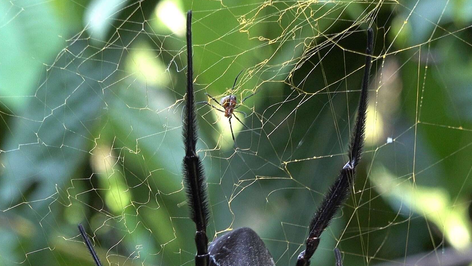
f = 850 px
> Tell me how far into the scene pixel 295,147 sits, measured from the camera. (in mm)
142 mm.
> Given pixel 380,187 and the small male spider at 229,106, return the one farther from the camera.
Pixel 380,187.
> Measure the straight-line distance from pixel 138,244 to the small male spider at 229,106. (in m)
0.047 m.
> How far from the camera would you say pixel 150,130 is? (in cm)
14.8 cm.
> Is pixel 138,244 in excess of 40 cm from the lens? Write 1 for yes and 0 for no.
0
